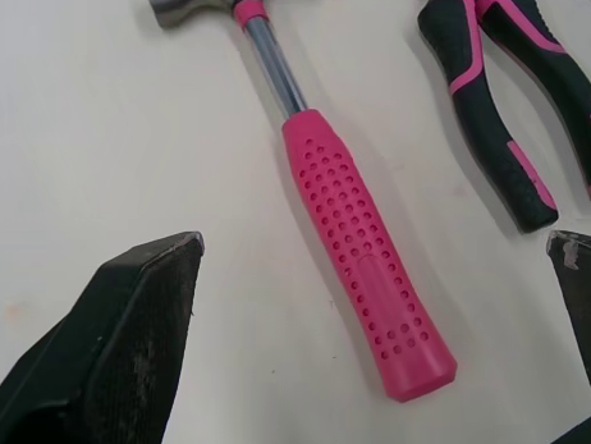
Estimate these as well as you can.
Query: please estimate depth for pixel column 459, row 17
[1] 185 mm [2] 117 mm
Result: 1
Query: As seen in the photo, which lies farther from the camera: pixel column 232, row 40 or pixel column 522, row 342?
[1] pixel column 522, row 342 [2] pixel column 232, row 40
Result: 2
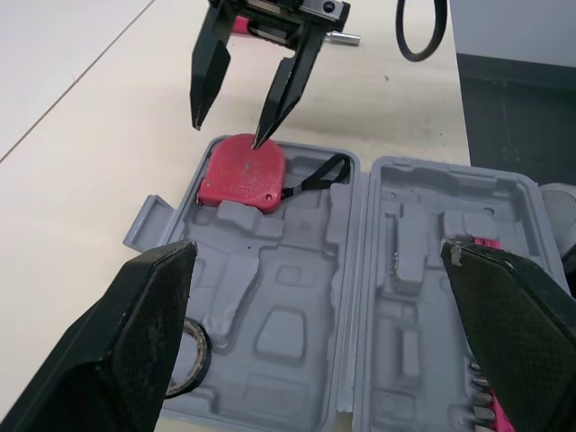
Query: please estimate depth for pixel column 334, row 280
[1] 216 mm [2] 409 mm
Result: 1
Query: As seen in the photo, which lies farther from the camera: pixel column 140, row 212 or pixel column 266, row 163?
[1] pixel column 266, row 163 [2] pixel column 140, row 212
Result: 1
